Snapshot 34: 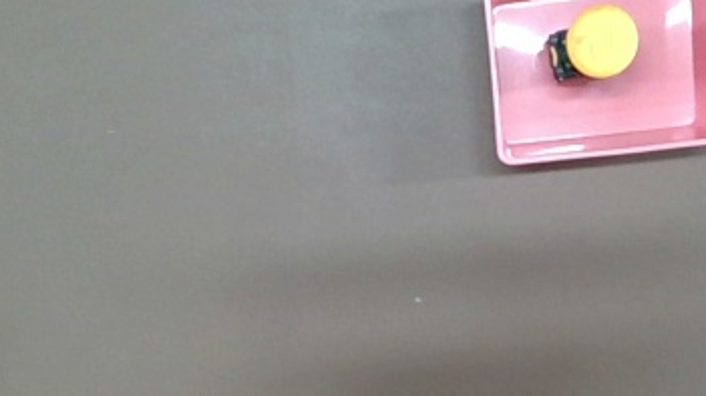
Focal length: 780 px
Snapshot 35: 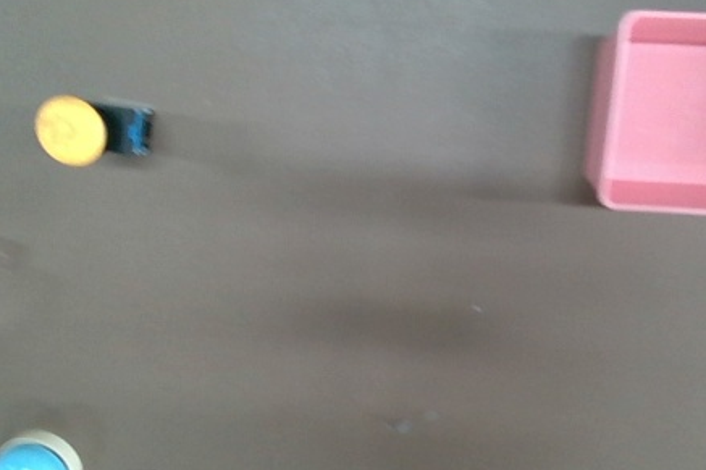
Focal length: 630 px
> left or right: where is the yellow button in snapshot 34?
Right
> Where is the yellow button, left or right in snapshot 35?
Left
